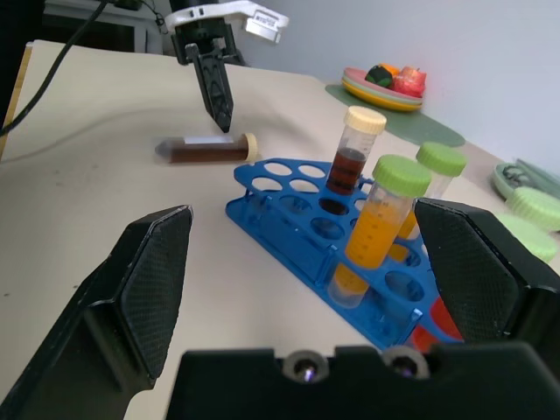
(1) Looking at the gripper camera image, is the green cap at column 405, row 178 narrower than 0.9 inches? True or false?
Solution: False.
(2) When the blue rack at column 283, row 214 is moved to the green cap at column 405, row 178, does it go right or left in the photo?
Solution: Right.
